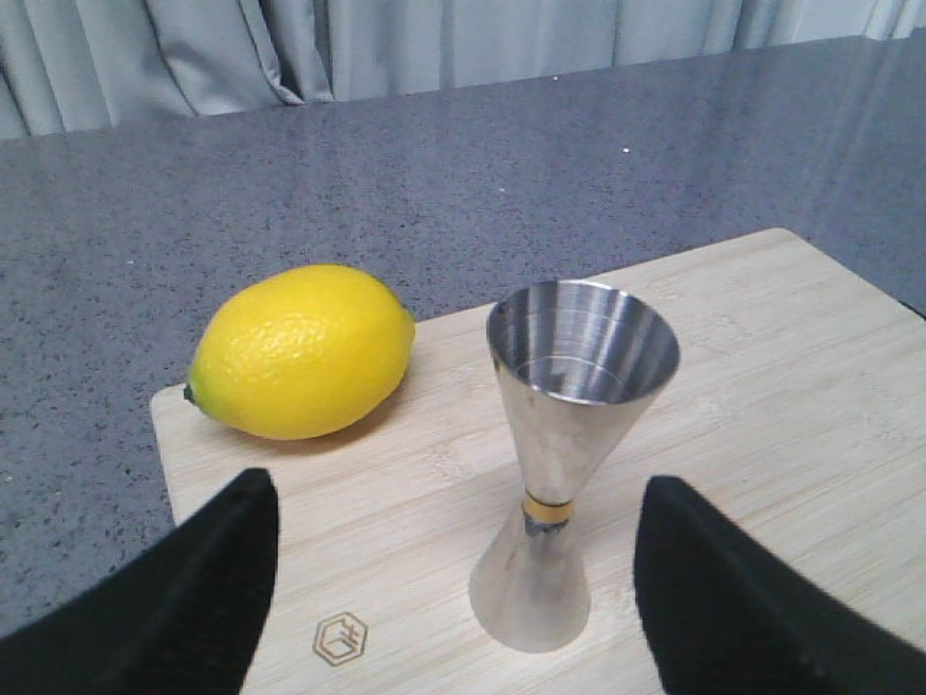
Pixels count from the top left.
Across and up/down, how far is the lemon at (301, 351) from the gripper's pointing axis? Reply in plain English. Move 5.6 cm to the left and 3.0 cm down.
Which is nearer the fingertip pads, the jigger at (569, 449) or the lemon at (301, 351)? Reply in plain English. The jigger.
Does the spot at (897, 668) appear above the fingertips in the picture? No.
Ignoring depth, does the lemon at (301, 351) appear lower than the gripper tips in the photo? No.
